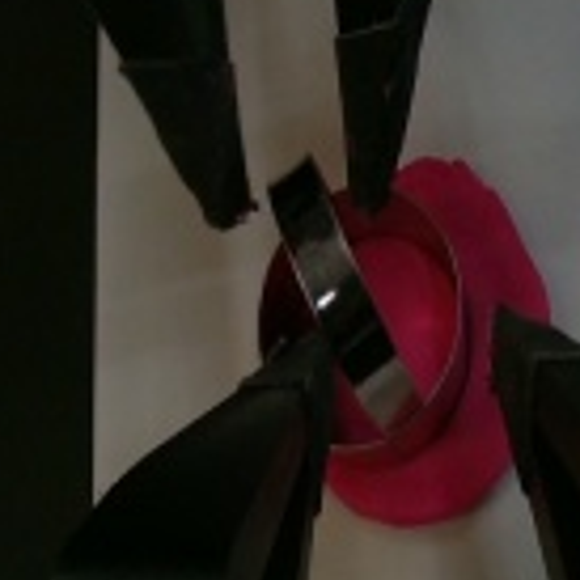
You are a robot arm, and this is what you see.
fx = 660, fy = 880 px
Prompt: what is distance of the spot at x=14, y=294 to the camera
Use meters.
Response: Somewhere near 0.273 meters.

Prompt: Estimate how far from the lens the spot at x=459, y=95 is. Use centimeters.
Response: Approximately 22.6 centimeters.

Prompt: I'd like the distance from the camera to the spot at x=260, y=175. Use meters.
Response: Depth: 0.247 meters.

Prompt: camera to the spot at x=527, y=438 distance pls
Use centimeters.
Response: Its depth is about 12.3 centimeters.

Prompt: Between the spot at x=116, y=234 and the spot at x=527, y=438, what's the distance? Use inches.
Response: Looks like 7.2 inches.

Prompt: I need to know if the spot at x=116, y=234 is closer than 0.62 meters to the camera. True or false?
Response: True

